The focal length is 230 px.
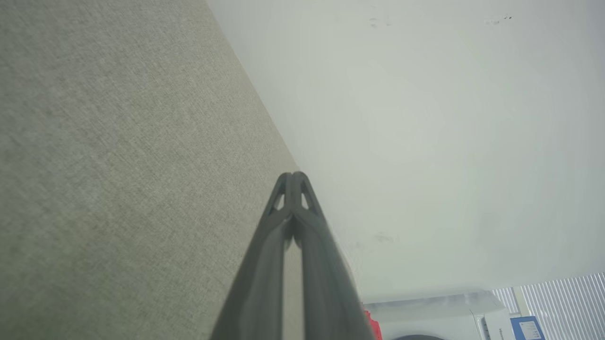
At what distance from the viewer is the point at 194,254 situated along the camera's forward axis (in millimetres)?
187

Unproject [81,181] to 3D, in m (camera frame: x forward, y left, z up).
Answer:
(0.130, 0.130, -0.012)

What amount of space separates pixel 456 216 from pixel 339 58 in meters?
0.671

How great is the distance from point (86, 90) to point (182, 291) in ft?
0.509

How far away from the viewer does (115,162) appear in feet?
0.492

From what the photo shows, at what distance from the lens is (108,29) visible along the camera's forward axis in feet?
0.552

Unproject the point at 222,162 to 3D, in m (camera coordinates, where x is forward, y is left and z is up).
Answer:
(0.247, 0.086, -0.001)

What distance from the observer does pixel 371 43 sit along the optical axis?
0.525 m

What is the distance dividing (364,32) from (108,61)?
497 mm

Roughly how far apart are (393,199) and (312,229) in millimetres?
773

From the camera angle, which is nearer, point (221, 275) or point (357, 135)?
point (221, 275)

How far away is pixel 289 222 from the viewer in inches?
3.23

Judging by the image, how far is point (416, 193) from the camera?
75.6cm

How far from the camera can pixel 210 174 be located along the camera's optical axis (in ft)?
0.737

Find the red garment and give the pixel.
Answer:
[373,326]

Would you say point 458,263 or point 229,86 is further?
point 458,263

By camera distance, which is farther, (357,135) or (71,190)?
(357,135)

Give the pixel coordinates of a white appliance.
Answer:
(439, 317)

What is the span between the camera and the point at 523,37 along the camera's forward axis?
48.1 centimetres
